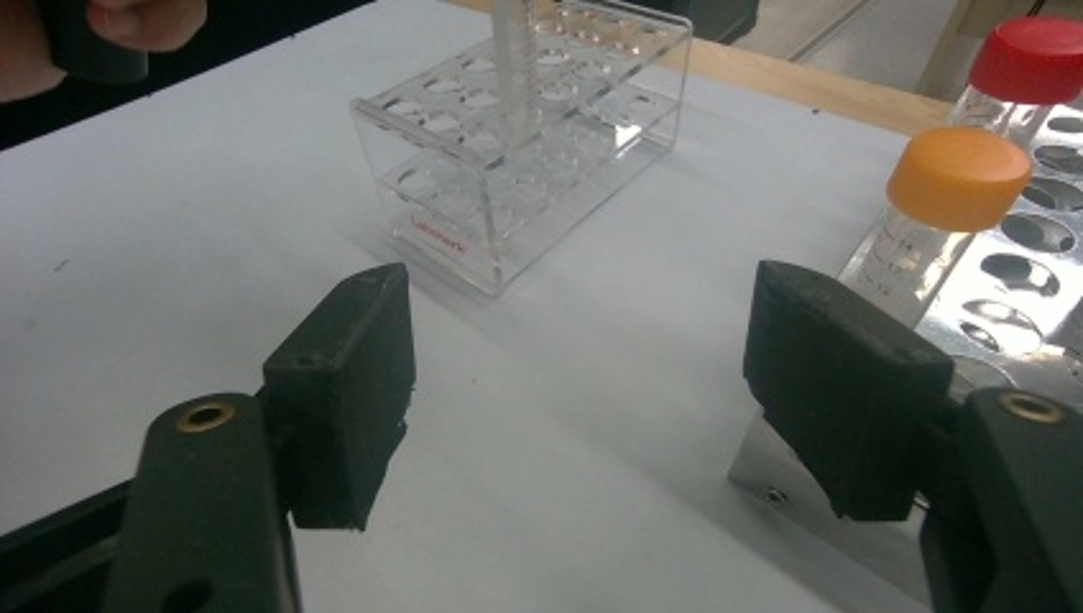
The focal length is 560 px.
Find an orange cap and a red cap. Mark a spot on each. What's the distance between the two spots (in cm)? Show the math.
Orange cap: at (961, 174), depth: about 10.0 cm
Red cap: at (1028, 65), depth: about 11.7 cm
Difference across the image: about 3.8 cm
Depth difference = 11.7 - 10.0 = 1.7 cm
Total distance = sqrt(difference across the image^2 + depth difference^2) = sqrt(3.8^2 + 1.7^2) = 4.2 cm
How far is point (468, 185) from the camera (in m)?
0.218
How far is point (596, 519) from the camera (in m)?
0.188
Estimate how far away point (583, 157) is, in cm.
27.4
